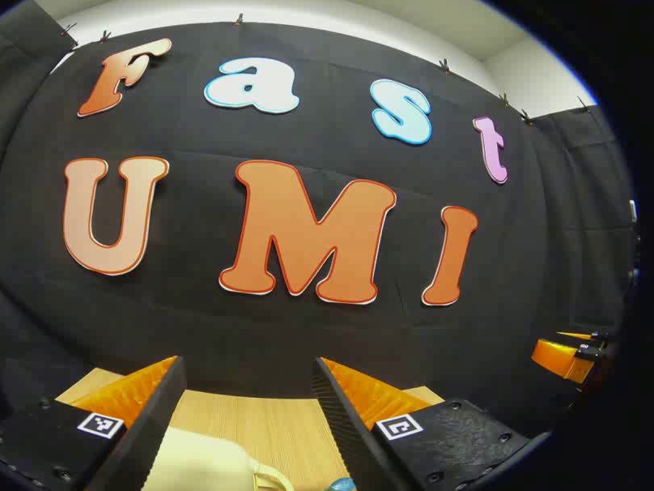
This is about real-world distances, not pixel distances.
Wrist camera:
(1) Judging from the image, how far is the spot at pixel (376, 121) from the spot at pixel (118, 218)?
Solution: Approximately 27.4 inches.
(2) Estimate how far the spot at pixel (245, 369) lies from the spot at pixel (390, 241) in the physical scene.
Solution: That's roughly 20.9 inches.
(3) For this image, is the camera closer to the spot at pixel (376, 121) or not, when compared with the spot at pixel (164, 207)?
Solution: Nope.
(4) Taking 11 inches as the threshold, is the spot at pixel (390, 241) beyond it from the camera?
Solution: Yep.
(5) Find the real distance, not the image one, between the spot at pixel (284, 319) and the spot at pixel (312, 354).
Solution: I'd say 5.8 inches.
